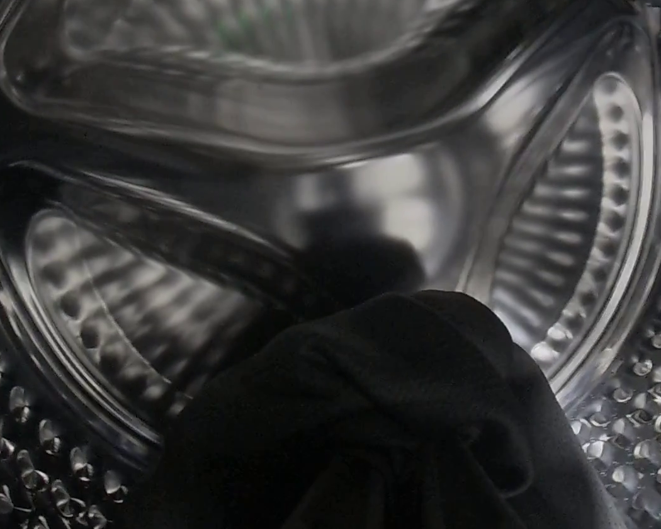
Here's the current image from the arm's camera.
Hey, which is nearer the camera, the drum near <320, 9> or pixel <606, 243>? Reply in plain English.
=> The drum near <320, 9> is nearer.
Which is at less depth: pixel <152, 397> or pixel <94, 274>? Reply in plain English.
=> The nearer one is pixel <94, 274>.
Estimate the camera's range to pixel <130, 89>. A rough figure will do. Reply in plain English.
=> It's 14 centimetres away.
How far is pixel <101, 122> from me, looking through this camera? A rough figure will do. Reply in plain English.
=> Maybe 14 centimetres.
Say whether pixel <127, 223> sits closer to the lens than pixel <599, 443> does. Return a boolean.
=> true
